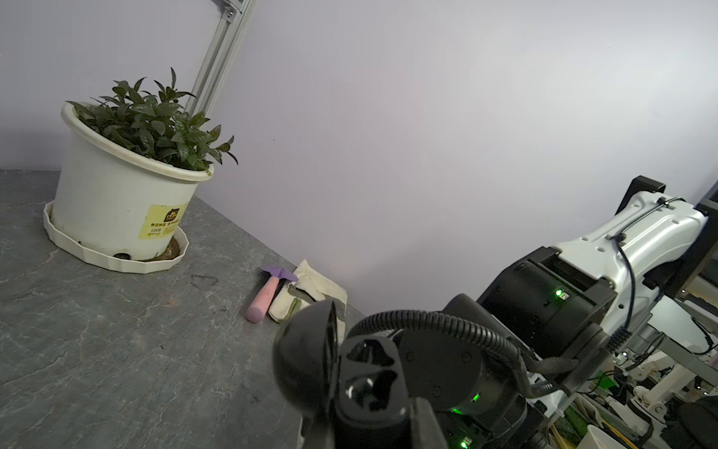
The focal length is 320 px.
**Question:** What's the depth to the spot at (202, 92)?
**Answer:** 73.5 centimeters.

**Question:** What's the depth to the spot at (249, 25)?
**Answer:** 72.7 centimeters.

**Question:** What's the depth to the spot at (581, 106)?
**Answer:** 63.8 centimeters.

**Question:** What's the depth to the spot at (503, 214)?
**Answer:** 68.3 centimeters.

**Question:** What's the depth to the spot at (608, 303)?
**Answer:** 21.0 centimeters.

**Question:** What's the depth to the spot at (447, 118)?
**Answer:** 68.2 centimeters.

